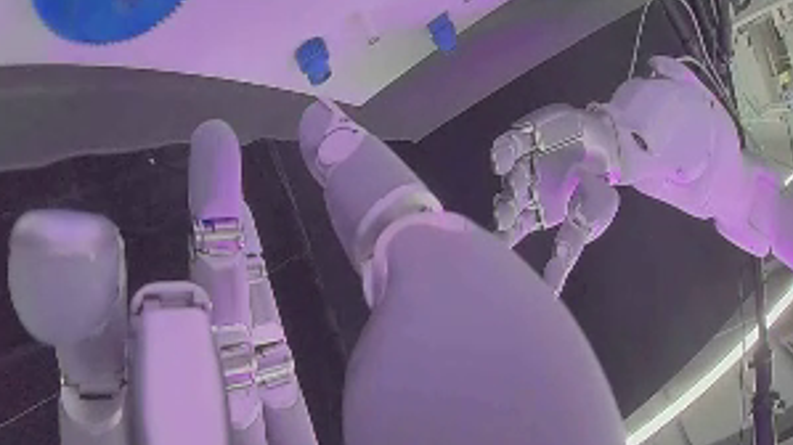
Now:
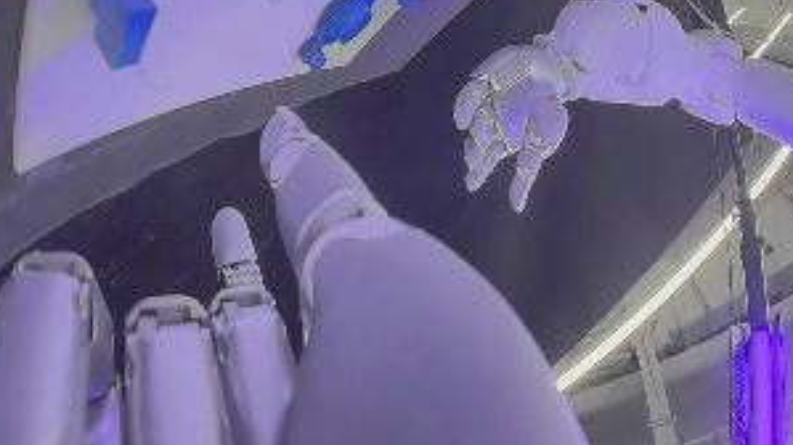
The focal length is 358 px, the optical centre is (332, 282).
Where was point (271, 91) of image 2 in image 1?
[255, 97]
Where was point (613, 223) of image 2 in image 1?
[614, 351]
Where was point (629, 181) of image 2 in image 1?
[637, 310]
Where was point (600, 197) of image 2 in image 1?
[605, 321]
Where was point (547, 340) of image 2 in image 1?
out of view
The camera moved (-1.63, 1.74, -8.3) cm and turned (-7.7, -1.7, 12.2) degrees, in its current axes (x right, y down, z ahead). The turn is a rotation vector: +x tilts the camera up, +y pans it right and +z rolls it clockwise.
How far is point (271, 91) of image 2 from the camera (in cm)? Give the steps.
Same point in image 1: (255, 97)
Lens distortion: too large to triangulate
Depth by eye ≈ 32.9 cm
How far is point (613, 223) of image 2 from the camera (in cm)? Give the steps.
Same point in image 1: (614, 351)
Lens distortion: too large to triangulate
Depth by eye ≈ 103.1 cm
